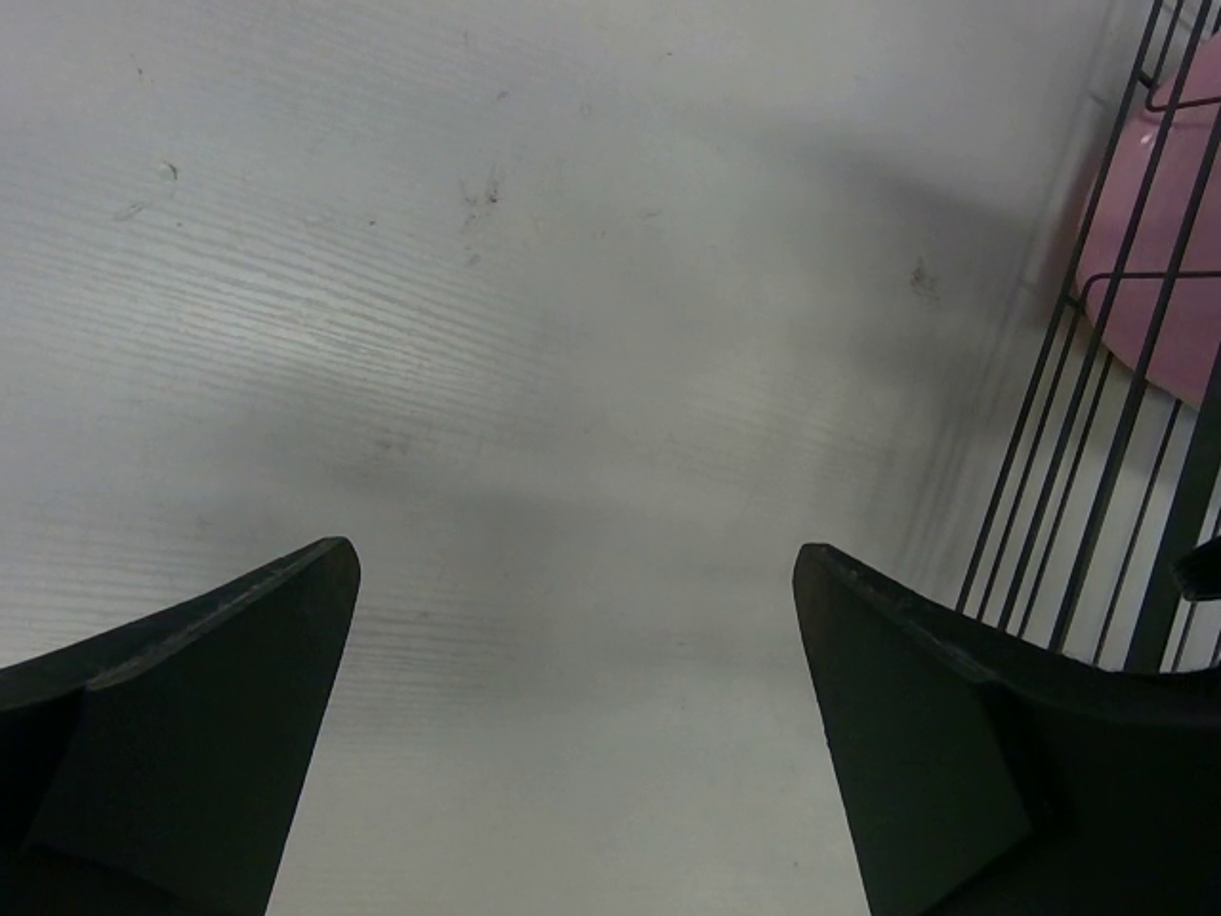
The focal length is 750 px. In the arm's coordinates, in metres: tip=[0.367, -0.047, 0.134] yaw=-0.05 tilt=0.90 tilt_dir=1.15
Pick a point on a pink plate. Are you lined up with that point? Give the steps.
Pink plate: at (1189, 338)
Going straight down, the gripper lands at: (451, 499)
Gap right in the picture ≈ 0.345 m
Gap up in the picture ≈ 0.066 m
Picture right, in the arm's axes = (cos(yaw), sin(yaw)) = (cos(-0.05), sin(-0.05)) = (0.999, -0.050)
Picture up, in the arm's axes = (-sin(yaw), cos(yaw)) = (0.050, 0.999)
Move = gap right × picture right + gap up × picture up = 0.345 × (0.999, -0.050) + 0.066 × (0.050, 0.999) = (0.348, 0.049) m
Goal = tip + move = (0.367, -0.047) + (0.348, 0.049) = (0.715, 0.002) m
Length of the move = √(0.348² + 0.049²) = 0.351 m
Lined up (within 0.02 m)? 0.351 ≥ 0.02, so no
